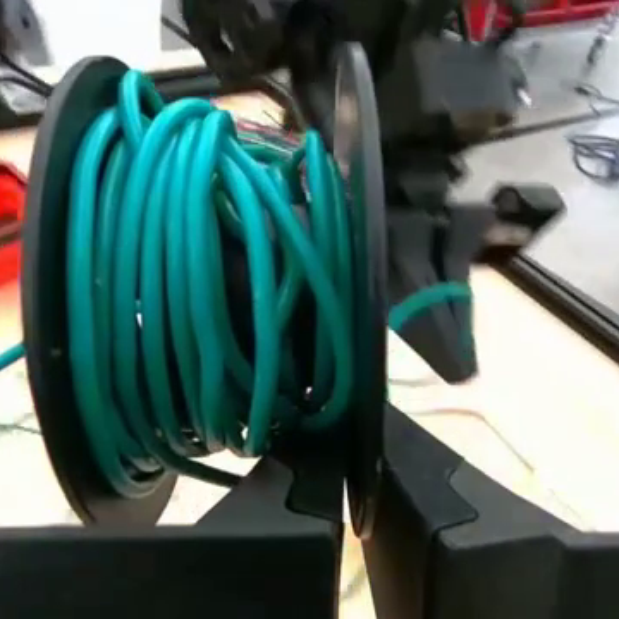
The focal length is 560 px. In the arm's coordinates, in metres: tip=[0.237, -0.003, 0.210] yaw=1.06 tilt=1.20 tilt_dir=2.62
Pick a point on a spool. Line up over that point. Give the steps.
Spool: pixel (203, 284)
Where the gripper would land: (348, 407)
Offset right in the image ≈ -0.024 m
Offset up in the image ≈ -0.006 m, ignoring height (the point only appears above the landing spot because of the viewpoint)
Image right, in the arm's axes = (cos(yaw), sin(yaw)) = (cos(1.06), sin(1.06)) = (0.489, 0.872)
Image up, in the arm's axes = (-sin(yaw), cos(yaw)) = (-0.872, 0.489)
Move = offset right × image right + offset up × image up = -0.024 × (0.489, 0.872) + (-0.006) × (-0.872, 0.489) = (-0.007, -0.024) m
Target = tip + move = (0.237, -0.003) + (-0.007, -0.024) = (0.230, -0.027) m
Length of the move = √((-0.007)² + (-0.024)²) = 0.025 m
Already lined up (within 0.02 m)? 0.025 ≥ 0.02, so no
